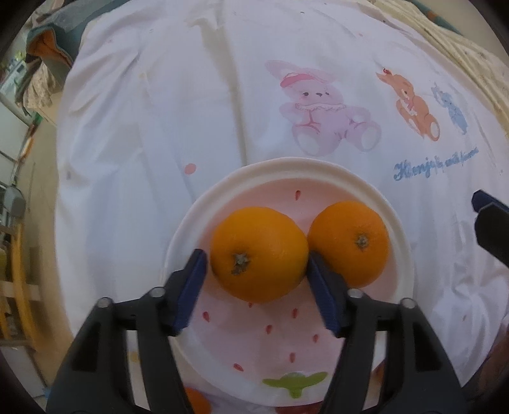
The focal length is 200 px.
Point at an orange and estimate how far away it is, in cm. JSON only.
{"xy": [258, 249], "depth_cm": 9.7}
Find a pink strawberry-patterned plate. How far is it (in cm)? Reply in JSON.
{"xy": [273, 354], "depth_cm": 12.3}
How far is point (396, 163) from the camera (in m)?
0.165
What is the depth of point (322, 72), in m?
0.205
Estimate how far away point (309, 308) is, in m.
0.139
